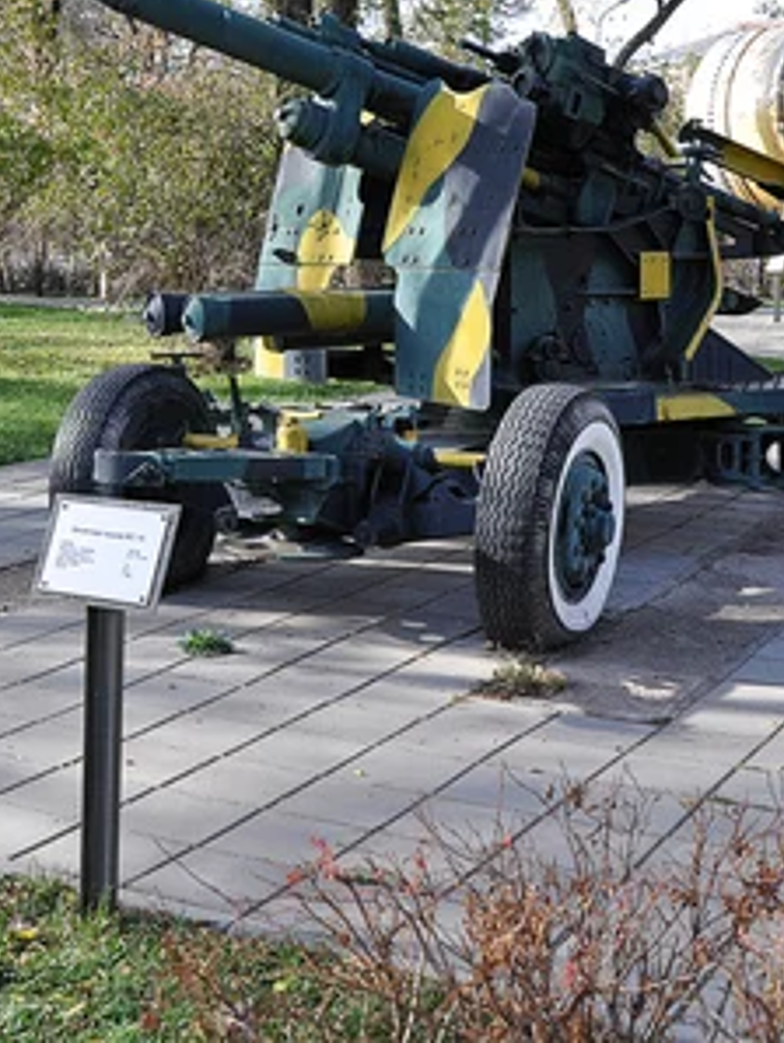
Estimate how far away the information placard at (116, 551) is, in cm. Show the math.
Edge pixels: (45, 535), (169, 562)
Real size ≈ 27.4 cm
Size in pixels = √((169 − 45)² + (562 − 535)²) = 127 px
Focal length ≈ 1780 px
Distance = focal length × real size ÷ size in pixels = 1780 × 27.4 ÷ 127 = 384.0 cm
